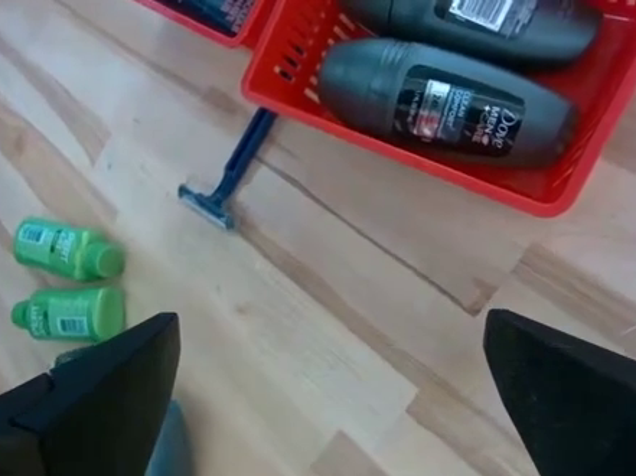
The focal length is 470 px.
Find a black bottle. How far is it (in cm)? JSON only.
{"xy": [421, 95], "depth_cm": 19.8}
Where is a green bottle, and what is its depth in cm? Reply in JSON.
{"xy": [72, 251], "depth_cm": 31.8}
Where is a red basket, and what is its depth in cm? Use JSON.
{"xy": [309, 23], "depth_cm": 23.2}
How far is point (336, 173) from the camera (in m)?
0.26
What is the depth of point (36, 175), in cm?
39.1
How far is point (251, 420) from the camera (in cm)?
26.9
